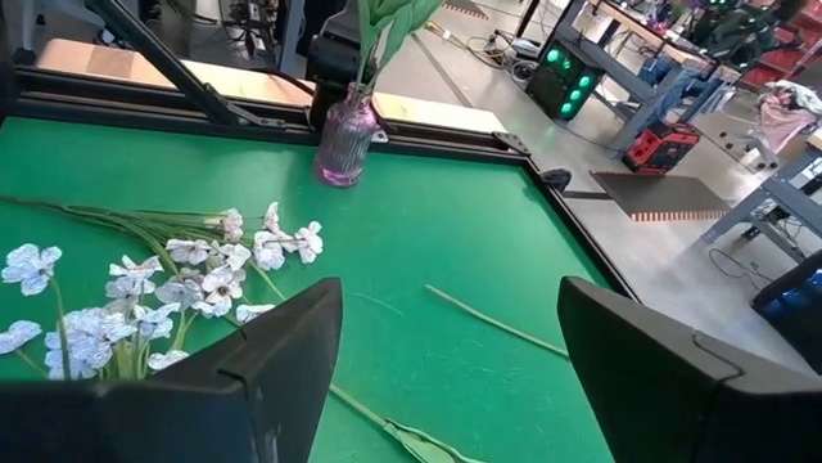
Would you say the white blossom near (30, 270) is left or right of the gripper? left
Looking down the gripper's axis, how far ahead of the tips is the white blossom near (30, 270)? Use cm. approximately 15.6 cm
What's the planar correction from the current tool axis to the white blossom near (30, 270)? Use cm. left: 26.8 cm / down: 6.9 cm
